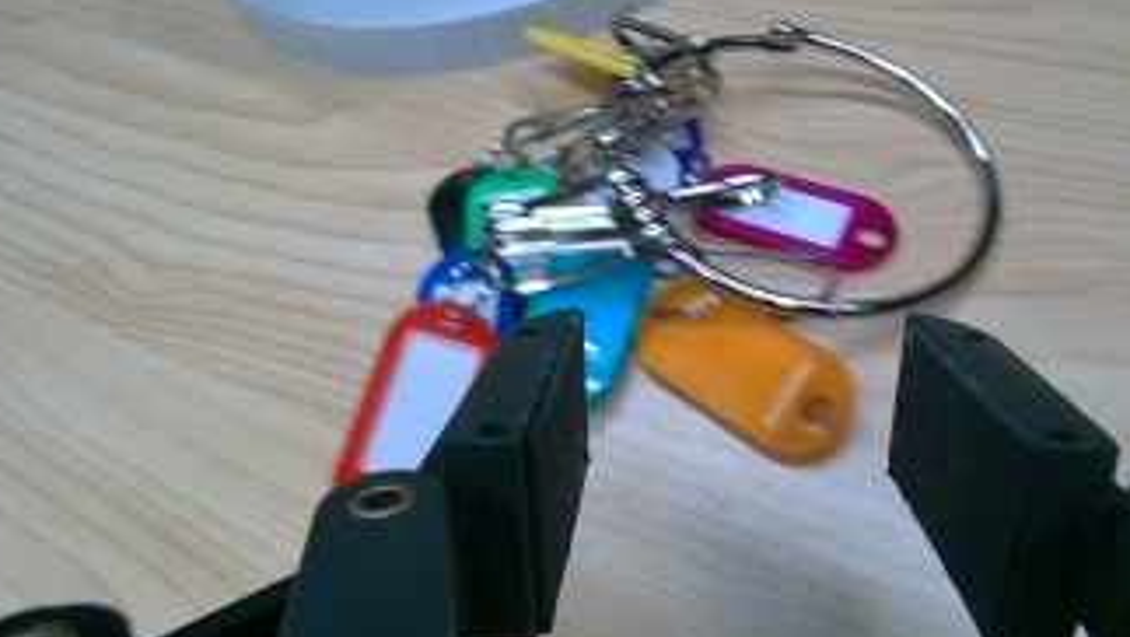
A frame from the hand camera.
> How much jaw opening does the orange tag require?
0.02 m
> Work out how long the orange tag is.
0.05 m
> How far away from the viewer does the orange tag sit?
0.15 m
